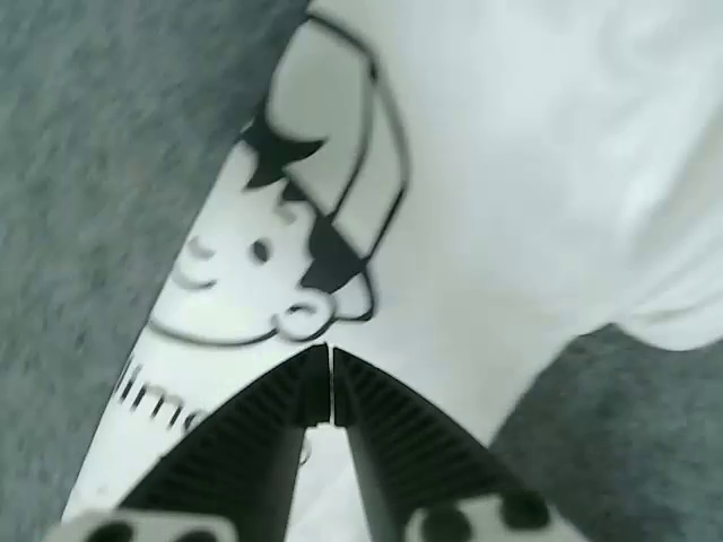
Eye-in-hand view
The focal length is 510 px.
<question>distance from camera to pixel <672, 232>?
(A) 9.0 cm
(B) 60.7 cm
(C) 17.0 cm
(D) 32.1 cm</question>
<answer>C</answer>
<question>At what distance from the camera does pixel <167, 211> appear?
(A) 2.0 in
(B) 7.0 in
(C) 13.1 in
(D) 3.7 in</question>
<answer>B</answer>
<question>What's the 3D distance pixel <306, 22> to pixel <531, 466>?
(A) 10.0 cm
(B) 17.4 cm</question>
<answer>B</answer>
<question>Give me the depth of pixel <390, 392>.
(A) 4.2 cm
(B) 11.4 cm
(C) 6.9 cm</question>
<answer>B</answer>
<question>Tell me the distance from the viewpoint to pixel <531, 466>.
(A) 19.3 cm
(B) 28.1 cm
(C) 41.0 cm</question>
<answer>A</answer>
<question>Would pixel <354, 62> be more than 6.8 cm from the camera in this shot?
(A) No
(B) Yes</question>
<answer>B</answer>
